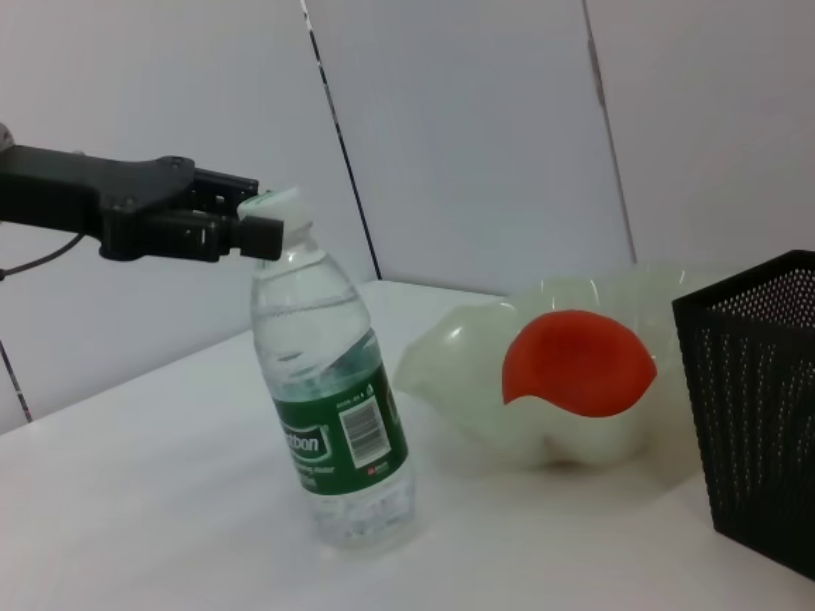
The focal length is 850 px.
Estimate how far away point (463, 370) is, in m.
0.561
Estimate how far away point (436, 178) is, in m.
0.818
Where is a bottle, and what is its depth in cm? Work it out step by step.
Pixel: (315, 342)
Edges: (270, 193), (375, 541)
Apparent span = sqrt((375 - 270)**2 + (541 - 193)**2) = 363 px
True span ~ 18.1 cm
Distance = focal length * true span / apparent span = 850 * 18.1 / 363 = 42.4 cm
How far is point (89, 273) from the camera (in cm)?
84.8
